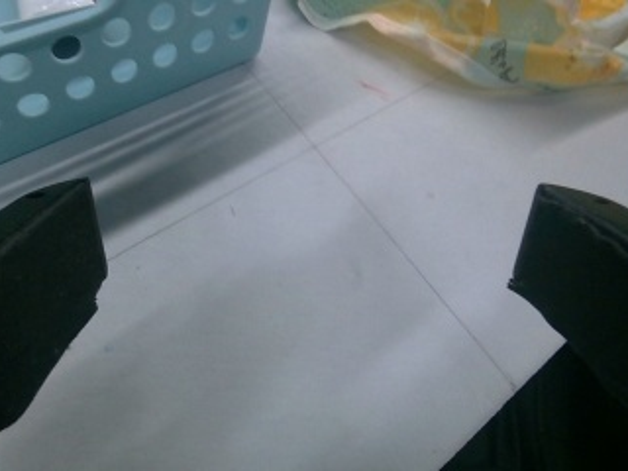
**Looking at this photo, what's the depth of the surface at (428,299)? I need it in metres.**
Around 0.151 m.

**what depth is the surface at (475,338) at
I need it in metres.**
About 0.148 m from the camera.

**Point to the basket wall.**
(12,89)

